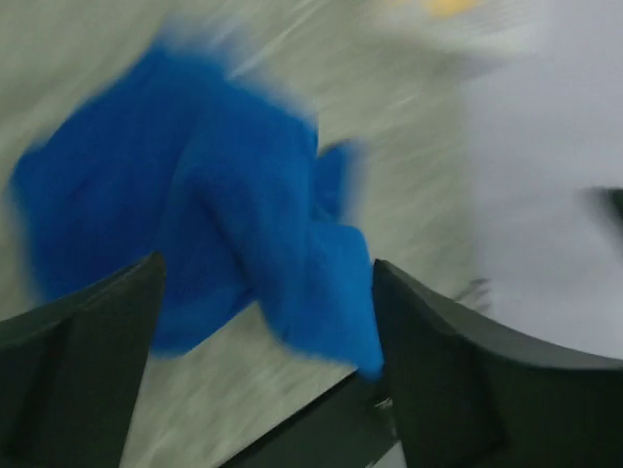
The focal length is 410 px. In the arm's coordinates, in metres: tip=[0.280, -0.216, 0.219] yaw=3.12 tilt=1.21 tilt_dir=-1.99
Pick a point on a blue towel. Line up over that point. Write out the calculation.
Blue towel: pixel (117, 178)
Spot straight below the gripper: (77, 271)
Gap right in the image ≈ 0.020 m
Gap up in the image ≈ 0.066 m
Image right, in the arm's axes = (cos(yaw), sin(yaw)) = (cos(3.12), sin(3.12)) = (-1.000, 0.022)
Image up, in the arm's axes = (-sin(yaw), cos(yaw)) = (-0.022, -1.000)
Move = gap right × image right + gap up × image up = 0.020 × (-1.000, 0.022) + 0.066 × (-0.022, -1.000) = (-0.021, -0.066) m
New position = tip + move = (0.280, -0.216) + (-0.021, -0.066) = (0.259, -0.282) m
Length of the move = √((-0.021)² + (-0.066)²) = 0.069 m
Lined up before the move (within 0.02 m)? 0.069 ≥ 0.02, so no
